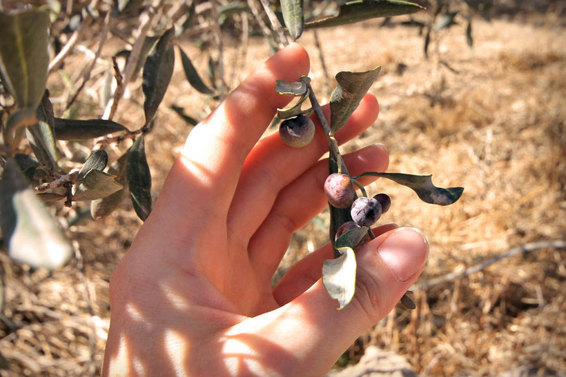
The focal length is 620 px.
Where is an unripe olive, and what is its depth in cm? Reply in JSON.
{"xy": [297, 131], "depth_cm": 21.4}
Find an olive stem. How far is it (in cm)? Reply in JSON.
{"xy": [327, 131], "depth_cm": 21.1}
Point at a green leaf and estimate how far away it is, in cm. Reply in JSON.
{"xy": [422, 187], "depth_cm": 20.9}
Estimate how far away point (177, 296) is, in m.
0.211
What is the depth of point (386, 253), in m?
0.205
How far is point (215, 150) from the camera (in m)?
0.242
